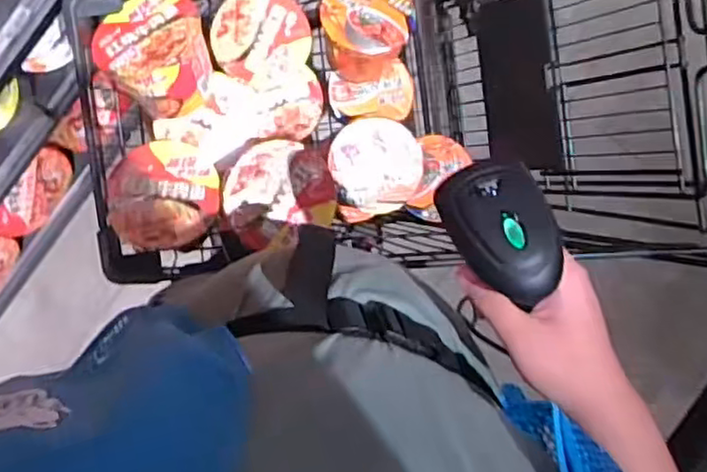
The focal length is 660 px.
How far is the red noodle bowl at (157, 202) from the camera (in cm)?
83.5
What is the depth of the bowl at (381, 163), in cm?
95.0
